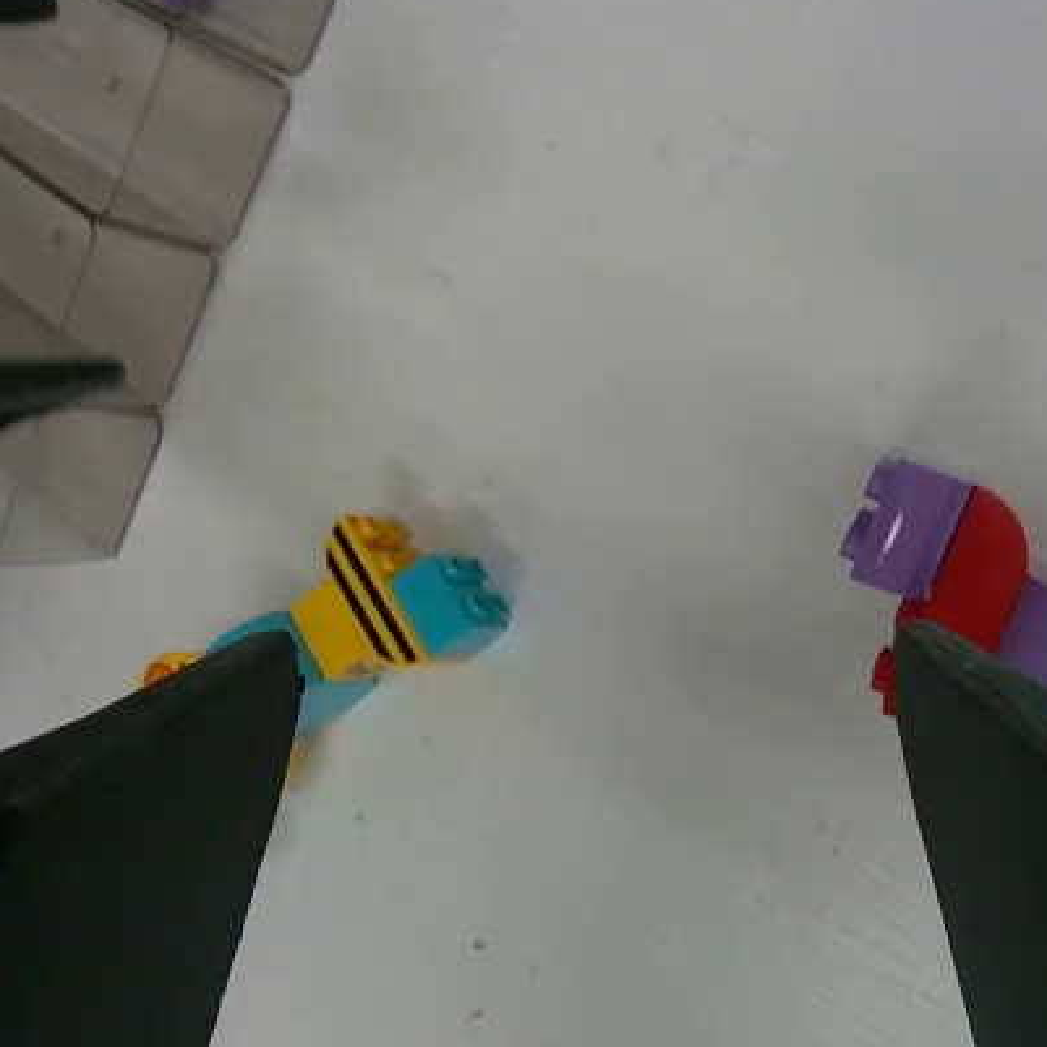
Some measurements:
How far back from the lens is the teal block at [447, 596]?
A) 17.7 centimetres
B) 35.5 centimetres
B
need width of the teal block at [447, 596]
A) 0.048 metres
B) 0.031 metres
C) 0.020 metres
B
